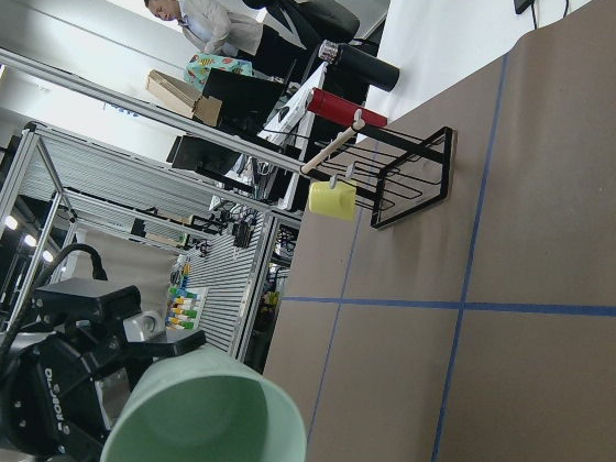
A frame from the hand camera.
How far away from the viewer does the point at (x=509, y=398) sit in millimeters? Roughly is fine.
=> 580 millimeters.
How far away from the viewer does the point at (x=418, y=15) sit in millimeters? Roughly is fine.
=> 1434 millimeters.
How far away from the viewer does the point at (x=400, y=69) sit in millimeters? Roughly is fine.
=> 1432 millimeters.
